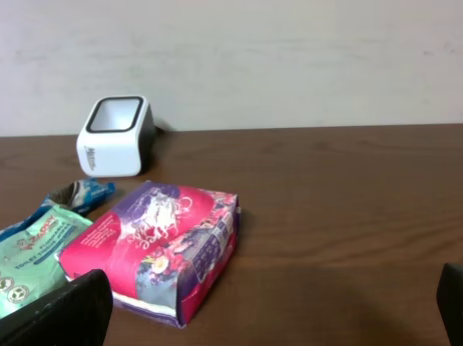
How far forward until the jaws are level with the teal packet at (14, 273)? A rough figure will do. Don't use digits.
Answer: fourteen centimetres
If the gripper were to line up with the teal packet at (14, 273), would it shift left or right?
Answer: left
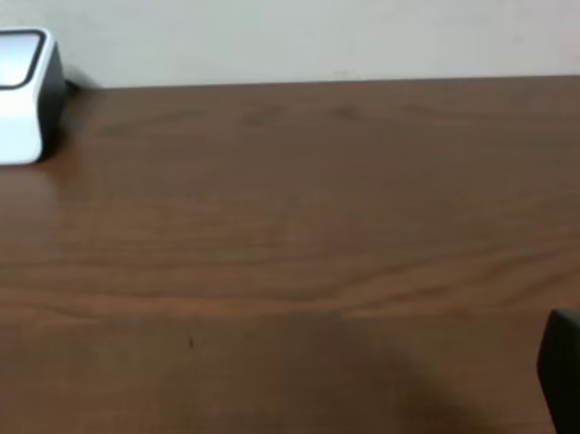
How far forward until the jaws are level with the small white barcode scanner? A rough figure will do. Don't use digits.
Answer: thirty-five centimetres
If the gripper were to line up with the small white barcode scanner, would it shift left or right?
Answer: left
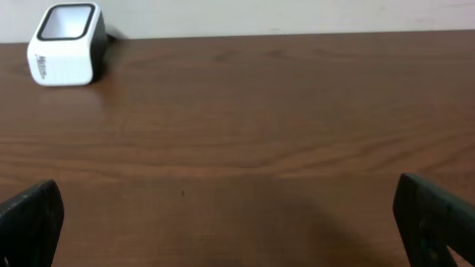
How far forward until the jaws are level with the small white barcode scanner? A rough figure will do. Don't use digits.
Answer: thirty-five centimetres
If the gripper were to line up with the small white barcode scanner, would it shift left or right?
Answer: left
